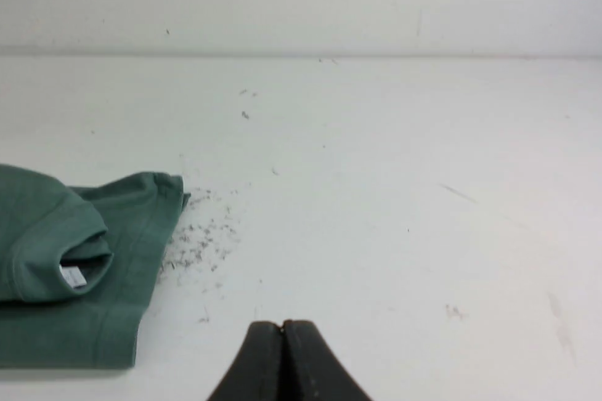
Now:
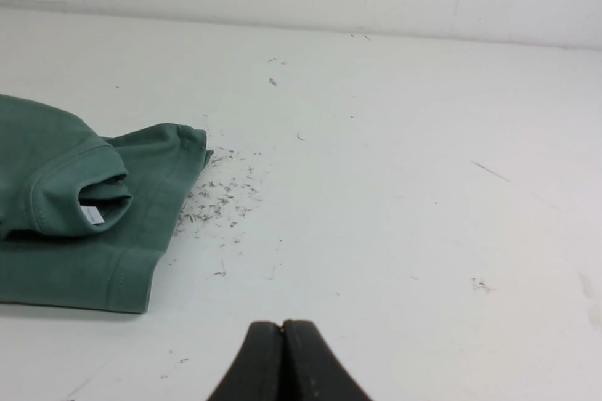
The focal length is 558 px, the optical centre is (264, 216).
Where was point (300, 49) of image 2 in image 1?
[269, 78]
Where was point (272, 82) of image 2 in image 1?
[244, 115]
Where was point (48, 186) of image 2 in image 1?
[29, 256]
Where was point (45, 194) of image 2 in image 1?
[27, 264]
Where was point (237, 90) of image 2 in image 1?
[210, 126]
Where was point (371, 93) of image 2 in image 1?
[340, 120]
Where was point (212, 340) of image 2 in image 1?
[199, 391]
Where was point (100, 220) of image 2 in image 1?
[82, 281]
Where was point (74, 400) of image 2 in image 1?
out of view
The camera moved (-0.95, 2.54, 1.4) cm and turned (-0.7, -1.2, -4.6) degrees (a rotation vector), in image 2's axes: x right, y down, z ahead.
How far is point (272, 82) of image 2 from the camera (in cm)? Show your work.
Same point in image 1: (244, 115)
Lens distortion: small
With the camera's turn undone = (244, 115) rotated by (0.7, 1.2, 4.6) degrees = (264, 107)
Parallax in y = 107 - 82 = 25 px
Pixels from centre = 107 - 216 = -109 px
Depth = (focal length * move down - pixels from centre * move ahead) / parallax = (558 * 2.54 - (-109) * 1.4) / 25 = (1417.32 - (-152.6)) / 25 = 1569.92 / 25 = 62.8 cm
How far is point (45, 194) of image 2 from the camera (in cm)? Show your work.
Same point in image 1: (27, 264)
Lens distortion: small
With the camera's turn undone = (27, 264) rotated by (0.7, 1.2, 4.6) degrees = (38, 238)
Parallax in y = 238 - 194 = 44 px
Pixels from centre = 238 - 216 = 22 px
Depth = (focal length * move down - pixels from centre * move ahead) / parallax = (558 * 2.54 - 22 * 1.4) / 44 = (1417.32 - 30.8) / 44 = 1386.52 / 44 = 31.5 cm
